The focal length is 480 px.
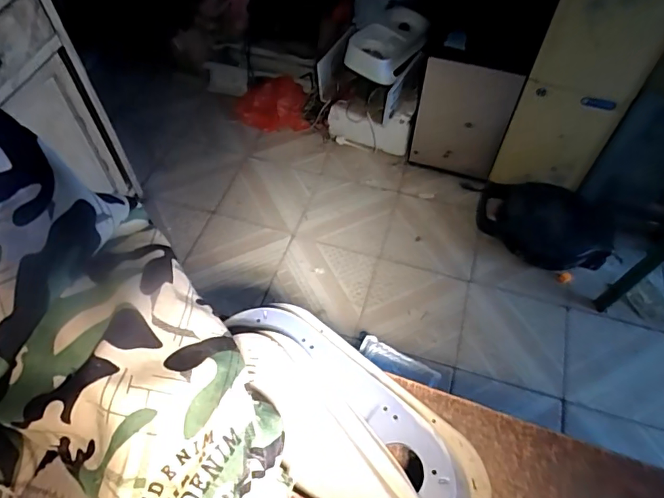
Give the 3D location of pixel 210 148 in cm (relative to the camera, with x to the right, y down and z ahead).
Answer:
(-46.2, -38.3, 181.6)

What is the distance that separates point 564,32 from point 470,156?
1.471 feet

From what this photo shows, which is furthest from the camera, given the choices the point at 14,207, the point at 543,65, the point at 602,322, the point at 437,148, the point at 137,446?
the point at 437,148

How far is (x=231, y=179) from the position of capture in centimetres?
160.8

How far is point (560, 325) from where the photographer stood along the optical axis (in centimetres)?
139.5

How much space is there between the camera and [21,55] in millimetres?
1007

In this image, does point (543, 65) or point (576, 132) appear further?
point (576, 132)

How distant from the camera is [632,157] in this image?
144.3 cm

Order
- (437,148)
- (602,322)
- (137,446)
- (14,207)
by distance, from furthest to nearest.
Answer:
(437,148) → (602,322) → (14,207) → (137,446)

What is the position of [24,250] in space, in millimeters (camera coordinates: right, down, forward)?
(-179, 1, 278)

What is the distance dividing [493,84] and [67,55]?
43.10 inches

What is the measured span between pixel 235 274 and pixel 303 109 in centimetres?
60.7

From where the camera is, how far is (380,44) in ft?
4.529

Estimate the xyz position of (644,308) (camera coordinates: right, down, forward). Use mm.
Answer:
(942, 180, 1438)

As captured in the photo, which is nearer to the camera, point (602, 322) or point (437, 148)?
point (602, 322)

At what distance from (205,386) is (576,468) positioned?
38.0cm

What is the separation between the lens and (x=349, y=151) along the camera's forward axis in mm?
1661

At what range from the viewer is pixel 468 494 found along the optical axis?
1.385 ft

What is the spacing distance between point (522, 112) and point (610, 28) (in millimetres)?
292

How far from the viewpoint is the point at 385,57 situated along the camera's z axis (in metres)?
1.414

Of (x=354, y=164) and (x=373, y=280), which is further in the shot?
(x=354, y=164)

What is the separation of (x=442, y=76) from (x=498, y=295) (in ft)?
2.159

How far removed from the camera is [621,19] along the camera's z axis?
1.149 m
